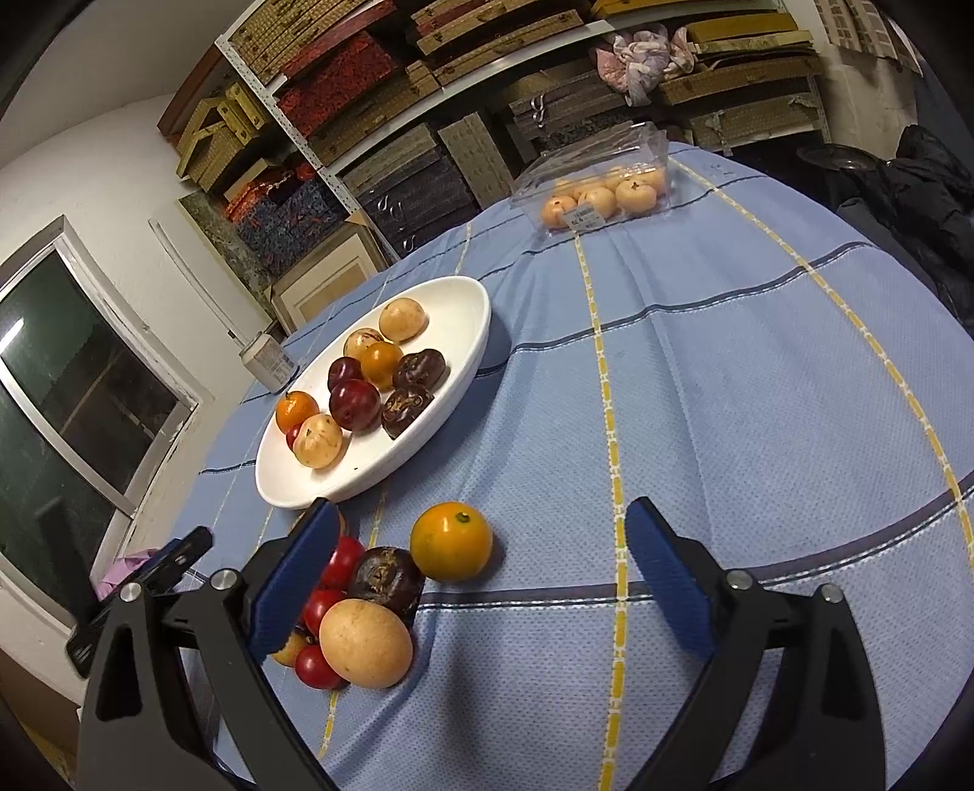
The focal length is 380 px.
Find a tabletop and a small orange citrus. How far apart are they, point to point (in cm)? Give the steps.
Tabletop: pixel (730, 378), depth ≈ 15.8 cm
Small orange citrus: pixel (450, 549), depth ≈ 14.8 cm
Gap in the image plane ≈ 15.7 cm
Depth gap = 15.8 - 14.8 = 1.0 cm
Straight-line distance = √(gap in the image plane² + depth gap²) = √(15.7² + 1.0²) = 15.7 cm
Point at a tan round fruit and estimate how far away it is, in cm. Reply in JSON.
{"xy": [364, 642], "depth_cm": 12.6}
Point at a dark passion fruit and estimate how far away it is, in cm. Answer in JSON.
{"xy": [386, 578], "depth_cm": 16.6}
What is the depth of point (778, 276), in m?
0.173
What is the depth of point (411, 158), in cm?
113.2
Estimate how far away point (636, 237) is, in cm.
29.3
